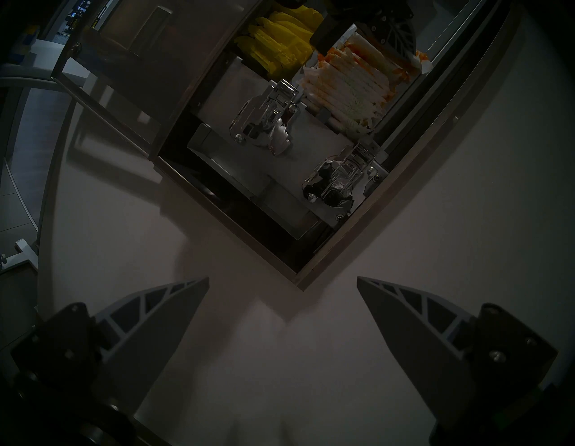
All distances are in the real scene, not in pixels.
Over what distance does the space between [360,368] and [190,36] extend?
62.0 cm

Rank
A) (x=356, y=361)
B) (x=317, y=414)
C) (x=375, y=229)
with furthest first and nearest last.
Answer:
(x=317, y=414) → (x=356, y=361) → (x=375, y=229)

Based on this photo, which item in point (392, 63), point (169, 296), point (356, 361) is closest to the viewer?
point (169, 296)

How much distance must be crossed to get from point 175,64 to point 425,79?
0.345m

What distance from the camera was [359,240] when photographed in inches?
13.13

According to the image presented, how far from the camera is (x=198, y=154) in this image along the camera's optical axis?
303mm

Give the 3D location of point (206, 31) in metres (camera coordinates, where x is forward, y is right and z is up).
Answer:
(0.266, -0.110, 0.269)

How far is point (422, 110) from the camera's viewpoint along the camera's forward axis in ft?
0.839

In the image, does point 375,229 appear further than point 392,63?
Yes

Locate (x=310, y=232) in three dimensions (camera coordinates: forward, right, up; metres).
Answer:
(0.304, 0.038, -0.016)

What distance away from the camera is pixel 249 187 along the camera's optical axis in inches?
12.46

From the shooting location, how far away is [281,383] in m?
0.417

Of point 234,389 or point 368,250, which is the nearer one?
point 368,250

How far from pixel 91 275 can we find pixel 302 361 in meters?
0.518

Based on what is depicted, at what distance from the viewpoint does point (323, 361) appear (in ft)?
1.277

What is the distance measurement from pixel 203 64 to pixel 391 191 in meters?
0.315

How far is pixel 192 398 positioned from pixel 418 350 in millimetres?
635

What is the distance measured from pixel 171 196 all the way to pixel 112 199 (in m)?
0.148

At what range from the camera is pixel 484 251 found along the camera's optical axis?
0.300m

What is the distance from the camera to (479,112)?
0.262 metres

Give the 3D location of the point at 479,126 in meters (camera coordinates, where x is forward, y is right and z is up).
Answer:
(0.266, 0.286, 0.139)

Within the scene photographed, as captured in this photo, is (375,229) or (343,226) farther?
(375,229)

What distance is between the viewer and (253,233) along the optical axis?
1.014 feet
